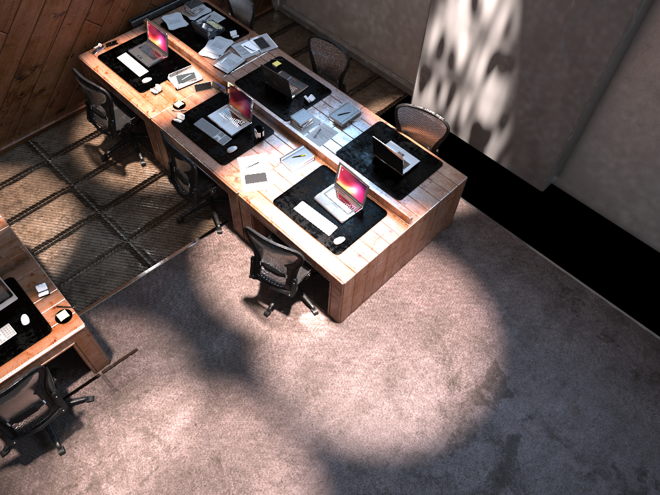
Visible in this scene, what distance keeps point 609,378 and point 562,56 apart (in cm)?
294

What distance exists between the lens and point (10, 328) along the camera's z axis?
4.43 m

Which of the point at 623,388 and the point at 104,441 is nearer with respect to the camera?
the point at 104,441

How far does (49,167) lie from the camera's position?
6.39 metres

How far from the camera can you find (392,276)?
5709mm

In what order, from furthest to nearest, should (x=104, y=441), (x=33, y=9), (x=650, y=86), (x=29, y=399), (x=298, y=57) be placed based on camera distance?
(x=298, y=57) → (x=33, y=9) → (x=650, y=86) → (x=104, y=441) → (x=29, y=399)

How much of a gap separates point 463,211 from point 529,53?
1713 mm

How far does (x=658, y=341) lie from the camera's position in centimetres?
540

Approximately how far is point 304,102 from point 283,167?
0.94 meters

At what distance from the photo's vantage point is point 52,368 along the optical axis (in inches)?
197

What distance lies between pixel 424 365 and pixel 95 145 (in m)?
4.44

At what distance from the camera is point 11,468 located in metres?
4.56

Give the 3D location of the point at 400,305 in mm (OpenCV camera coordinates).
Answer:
(683, 559, 5535)

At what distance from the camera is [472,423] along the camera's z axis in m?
4.90

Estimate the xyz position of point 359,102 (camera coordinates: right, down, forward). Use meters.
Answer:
(0.38, -1.83, 7.18)

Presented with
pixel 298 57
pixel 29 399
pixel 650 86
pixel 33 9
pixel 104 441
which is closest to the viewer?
pixel 29 399

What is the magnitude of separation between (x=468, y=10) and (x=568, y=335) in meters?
3.28

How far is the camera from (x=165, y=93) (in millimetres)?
6051

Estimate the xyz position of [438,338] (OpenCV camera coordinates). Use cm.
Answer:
(102, 85, 535)

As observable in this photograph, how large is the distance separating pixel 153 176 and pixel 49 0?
6.65 ft

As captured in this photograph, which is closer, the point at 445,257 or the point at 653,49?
the point at 653,49

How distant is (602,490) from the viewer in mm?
4618

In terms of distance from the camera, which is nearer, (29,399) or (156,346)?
(29,399)
